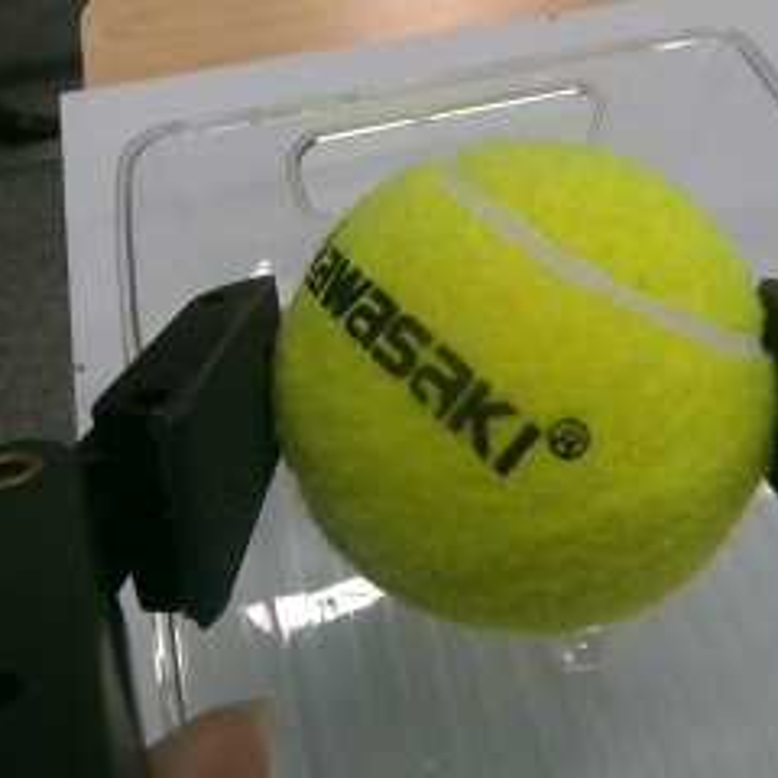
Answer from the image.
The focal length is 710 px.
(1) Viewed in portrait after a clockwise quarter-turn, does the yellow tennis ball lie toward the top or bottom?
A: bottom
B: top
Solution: A
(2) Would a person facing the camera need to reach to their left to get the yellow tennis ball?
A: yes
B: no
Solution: A
